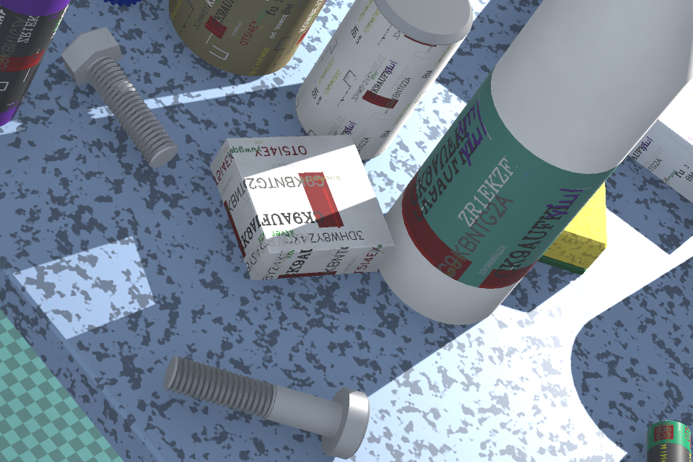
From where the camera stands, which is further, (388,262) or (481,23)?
(481,23)

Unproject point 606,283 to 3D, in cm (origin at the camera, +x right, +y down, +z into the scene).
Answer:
(16.4, 3.3, 131.3)

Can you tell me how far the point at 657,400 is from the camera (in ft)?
4.17

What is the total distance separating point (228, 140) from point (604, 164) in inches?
8.86

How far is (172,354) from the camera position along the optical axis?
114.1 cm

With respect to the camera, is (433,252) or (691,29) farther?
(433,252)

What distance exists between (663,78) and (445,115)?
0.941ft

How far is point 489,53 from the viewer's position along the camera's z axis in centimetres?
139.3

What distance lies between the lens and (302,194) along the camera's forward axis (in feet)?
3.96

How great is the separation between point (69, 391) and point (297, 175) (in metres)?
0.19

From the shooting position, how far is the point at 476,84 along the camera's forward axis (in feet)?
4.49

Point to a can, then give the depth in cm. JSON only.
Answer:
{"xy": [380, 68], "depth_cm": 121.4}

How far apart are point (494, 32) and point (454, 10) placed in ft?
0.65

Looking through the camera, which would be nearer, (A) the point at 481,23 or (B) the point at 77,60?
(B) the point at 77,60

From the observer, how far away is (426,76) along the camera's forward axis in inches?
48.11

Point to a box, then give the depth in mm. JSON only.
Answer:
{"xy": [301, 206], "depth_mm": 1203}

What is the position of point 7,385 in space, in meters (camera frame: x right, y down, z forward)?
(-0.319, 0.145, 1.956)

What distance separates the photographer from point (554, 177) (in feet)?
3.70

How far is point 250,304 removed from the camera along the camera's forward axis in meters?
1.18
